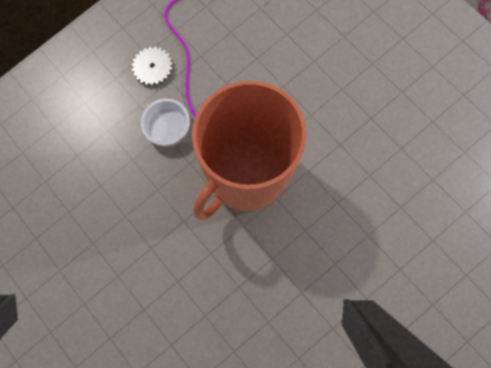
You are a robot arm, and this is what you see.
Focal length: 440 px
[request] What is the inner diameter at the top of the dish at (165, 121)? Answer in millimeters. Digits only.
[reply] 50
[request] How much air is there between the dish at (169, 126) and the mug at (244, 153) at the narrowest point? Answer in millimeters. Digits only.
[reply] 37
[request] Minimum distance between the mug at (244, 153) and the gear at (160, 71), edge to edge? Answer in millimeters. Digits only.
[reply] 108
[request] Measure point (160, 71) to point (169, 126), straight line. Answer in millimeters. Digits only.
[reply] 69
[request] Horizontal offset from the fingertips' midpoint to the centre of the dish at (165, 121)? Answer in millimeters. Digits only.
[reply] 212
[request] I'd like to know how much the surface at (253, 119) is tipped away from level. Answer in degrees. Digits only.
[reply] 87
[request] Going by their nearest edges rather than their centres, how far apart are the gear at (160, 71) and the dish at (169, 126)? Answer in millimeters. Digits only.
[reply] 28
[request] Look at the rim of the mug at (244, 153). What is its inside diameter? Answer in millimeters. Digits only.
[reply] 92
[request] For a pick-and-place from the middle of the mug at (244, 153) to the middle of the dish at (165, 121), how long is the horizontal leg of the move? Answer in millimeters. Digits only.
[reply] 111
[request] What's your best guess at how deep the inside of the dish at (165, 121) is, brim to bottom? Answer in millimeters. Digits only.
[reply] 15
